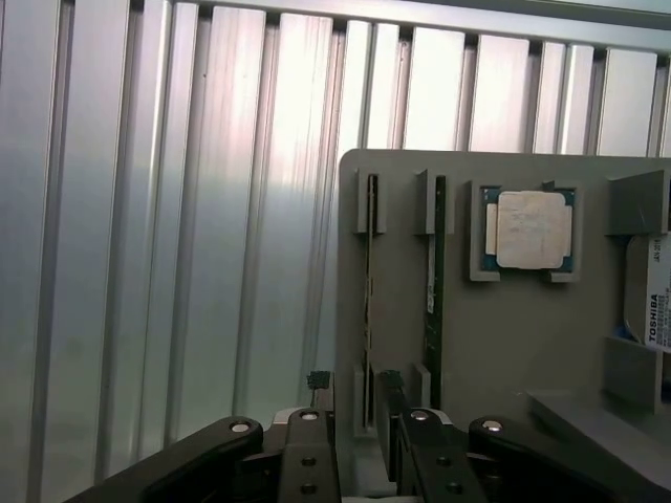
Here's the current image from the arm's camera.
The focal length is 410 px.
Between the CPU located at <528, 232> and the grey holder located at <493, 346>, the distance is 69 millimeters.
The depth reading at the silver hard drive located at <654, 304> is 215 millimeters.
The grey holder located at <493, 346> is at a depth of 242 millimeters.
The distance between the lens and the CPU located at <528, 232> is 229 millimeters.
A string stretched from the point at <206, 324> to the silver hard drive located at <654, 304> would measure 248 millimeters.
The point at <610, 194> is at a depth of 242 millimeters.
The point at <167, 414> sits 247 millimeters from the camera.
